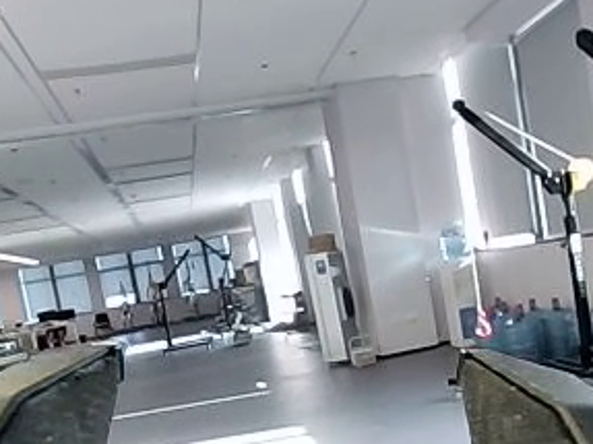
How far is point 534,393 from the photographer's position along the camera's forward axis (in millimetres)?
73

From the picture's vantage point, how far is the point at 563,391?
0.237 ft

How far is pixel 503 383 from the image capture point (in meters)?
0.080

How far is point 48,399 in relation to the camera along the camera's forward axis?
74 millimetres
